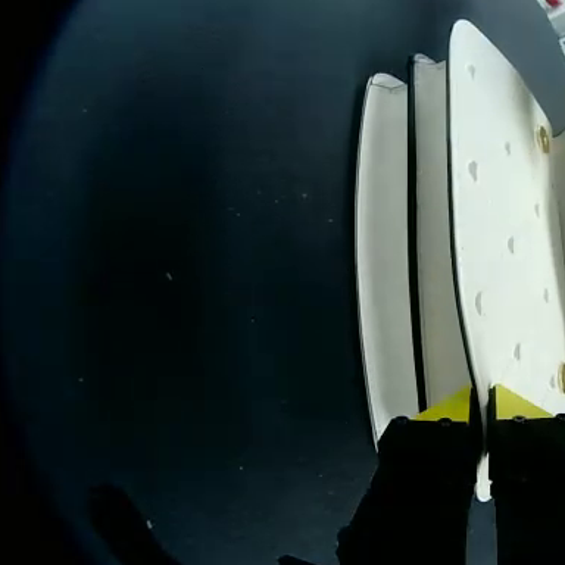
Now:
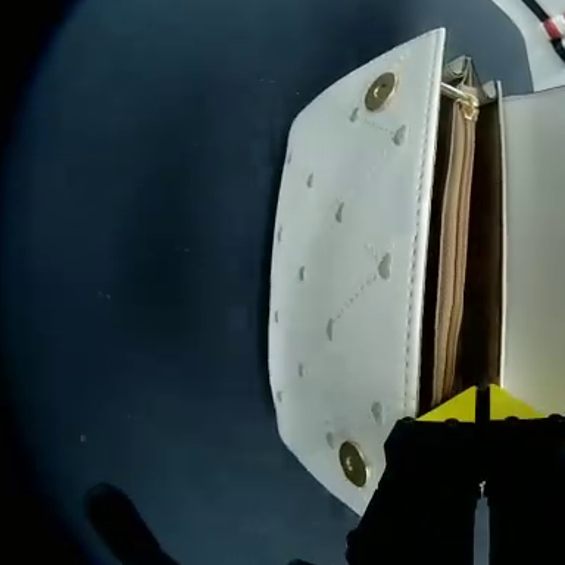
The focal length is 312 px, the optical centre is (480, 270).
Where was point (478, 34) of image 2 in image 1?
[516, 5]
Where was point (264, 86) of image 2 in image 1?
[367, 23]
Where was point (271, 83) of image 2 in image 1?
[373, 22]
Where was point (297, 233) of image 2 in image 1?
[501, 153]
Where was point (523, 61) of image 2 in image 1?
[550, 31]
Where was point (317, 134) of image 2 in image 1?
[492, 56]
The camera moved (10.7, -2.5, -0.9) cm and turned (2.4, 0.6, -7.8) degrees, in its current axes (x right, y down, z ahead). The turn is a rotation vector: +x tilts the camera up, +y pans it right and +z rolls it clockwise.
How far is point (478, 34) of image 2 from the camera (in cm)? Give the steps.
Match in image 1: (516, 5)
Lens distortion: too large to triangulate
Depth ~ 37.1 cm
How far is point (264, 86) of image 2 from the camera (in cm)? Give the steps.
Match in image 1: (367, 23)
Lens distortion: too large to triangulate
Depth ~ 15.8 cm
